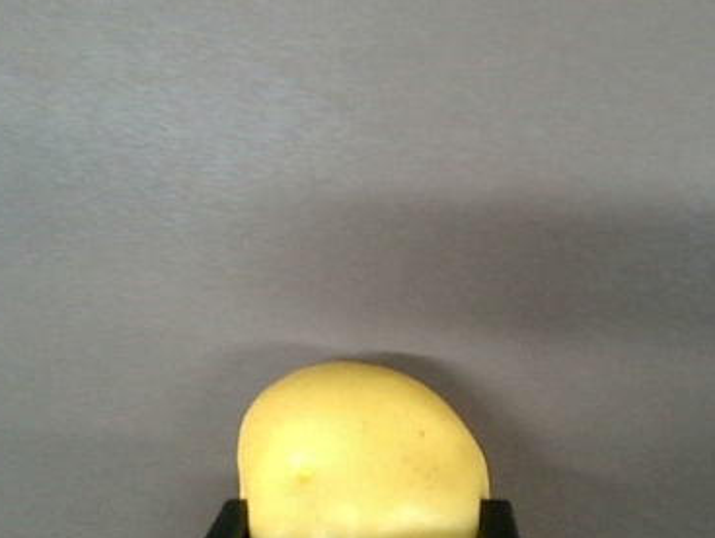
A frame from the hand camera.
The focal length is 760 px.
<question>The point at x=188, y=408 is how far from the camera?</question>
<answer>18.3 centimeters</answer>
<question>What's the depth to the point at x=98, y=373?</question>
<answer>18.5 centimeters</answer>
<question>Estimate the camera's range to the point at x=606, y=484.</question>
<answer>17.4 centimeters</answer>
